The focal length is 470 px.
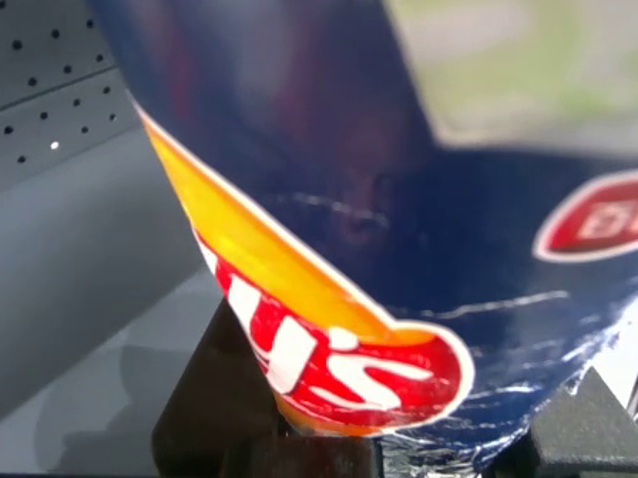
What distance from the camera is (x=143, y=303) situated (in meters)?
0.277

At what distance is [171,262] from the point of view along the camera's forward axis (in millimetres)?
300

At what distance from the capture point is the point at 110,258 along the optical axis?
0.969ft

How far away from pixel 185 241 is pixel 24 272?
0.094 meters

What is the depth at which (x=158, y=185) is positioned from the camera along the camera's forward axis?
350 mm

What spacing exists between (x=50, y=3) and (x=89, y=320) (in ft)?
0.658

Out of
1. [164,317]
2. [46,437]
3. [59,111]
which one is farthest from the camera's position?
[59,111]

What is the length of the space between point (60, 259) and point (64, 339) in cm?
5.7

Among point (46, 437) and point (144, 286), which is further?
point (144, 286)

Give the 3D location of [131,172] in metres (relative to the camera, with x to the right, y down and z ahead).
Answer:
(-0.140, -0.050, 0.354)

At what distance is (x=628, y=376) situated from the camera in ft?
1.462

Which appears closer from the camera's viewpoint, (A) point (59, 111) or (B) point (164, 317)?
(B) point (164, 317)

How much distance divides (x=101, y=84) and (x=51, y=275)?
6.12 inches

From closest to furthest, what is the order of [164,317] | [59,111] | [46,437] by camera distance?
[46,437] < [164,317] < [59,111]

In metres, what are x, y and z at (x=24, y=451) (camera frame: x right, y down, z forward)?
(-0.134, 0.098, 0.215)

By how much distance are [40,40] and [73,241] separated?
0.131 m

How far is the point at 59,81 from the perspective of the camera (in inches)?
12.85

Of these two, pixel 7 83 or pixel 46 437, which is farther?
pixel 7 83

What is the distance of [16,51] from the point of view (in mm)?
295

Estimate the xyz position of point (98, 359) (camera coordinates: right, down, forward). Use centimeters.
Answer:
(-11.7, 6.4, 25.0)

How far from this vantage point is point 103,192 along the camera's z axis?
0.335 meters

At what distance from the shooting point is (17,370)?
0.784 ft

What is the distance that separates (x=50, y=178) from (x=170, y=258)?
0.115 meters
